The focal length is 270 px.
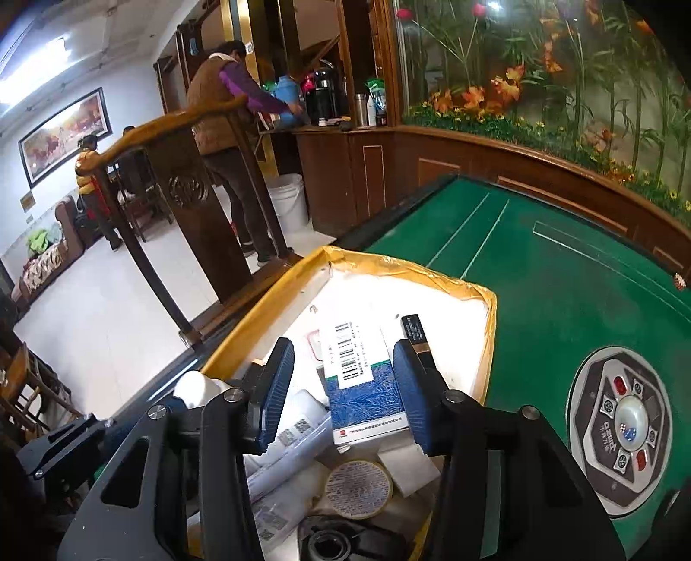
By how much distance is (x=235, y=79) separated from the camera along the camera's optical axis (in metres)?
0.897

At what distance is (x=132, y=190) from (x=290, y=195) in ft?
6.252

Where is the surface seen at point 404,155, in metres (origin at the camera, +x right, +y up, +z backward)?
(0.315, 0.640, -1.212)

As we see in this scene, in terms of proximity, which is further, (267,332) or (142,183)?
(142,183)

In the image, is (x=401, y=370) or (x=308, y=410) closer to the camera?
(x=401, y=370)

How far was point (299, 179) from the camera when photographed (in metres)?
1.738

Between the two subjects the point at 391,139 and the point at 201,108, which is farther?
the point at 391,139

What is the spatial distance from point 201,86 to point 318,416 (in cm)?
144.3

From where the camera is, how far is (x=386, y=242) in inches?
13.90

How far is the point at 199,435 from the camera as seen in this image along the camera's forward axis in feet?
0.199

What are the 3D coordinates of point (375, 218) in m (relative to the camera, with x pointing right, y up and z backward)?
(0.051, 0.097, -0.397)

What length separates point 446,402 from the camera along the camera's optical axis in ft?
0.237

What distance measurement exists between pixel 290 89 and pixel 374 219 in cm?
139.8

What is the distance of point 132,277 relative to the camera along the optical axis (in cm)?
181.8

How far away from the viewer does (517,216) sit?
14.84 inches

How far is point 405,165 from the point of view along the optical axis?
4.082 ft

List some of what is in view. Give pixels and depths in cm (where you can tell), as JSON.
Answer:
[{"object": "barcode", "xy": [348, 353]}, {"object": "black stick", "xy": [415, 332], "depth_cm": 21.6}, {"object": "round dice panel", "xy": [621, 427]}, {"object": "green table", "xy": [561, 267], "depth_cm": 27.4}, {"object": "round tin", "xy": [359, 487], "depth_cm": 11.7}, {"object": "person", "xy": [224, 129]}]

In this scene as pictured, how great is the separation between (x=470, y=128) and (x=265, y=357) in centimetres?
121.7
